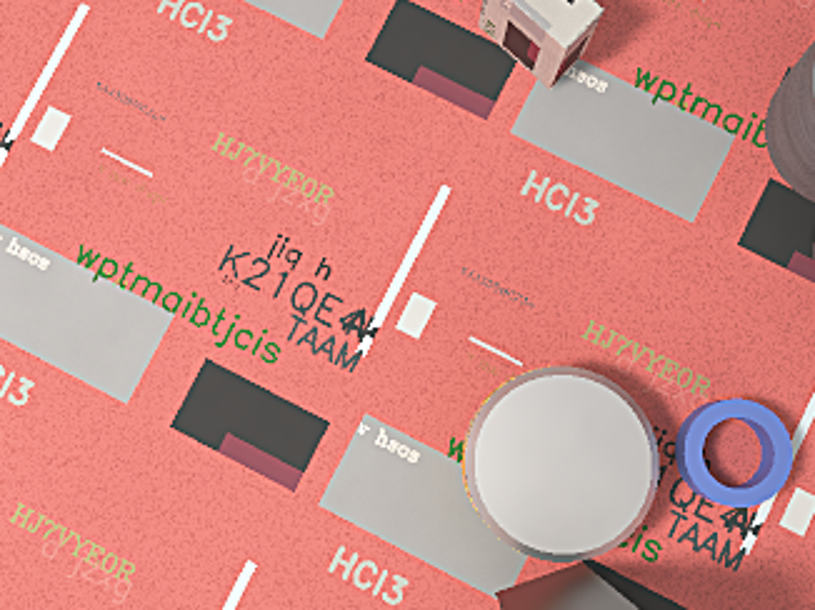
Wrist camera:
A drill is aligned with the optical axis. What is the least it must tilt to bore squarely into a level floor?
Around 6°
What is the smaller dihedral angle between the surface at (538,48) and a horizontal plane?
Around 90°
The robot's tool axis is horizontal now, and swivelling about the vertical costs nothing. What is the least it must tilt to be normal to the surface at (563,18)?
Around 90°
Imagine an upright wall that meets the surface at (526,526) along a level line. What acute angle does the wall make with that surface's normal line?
Around 1°
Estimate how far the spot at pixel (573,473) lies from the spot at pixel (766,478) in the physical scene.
Around 8.9cm
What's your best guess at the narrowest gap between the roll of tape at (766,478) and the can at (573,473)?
Around 1.4cm
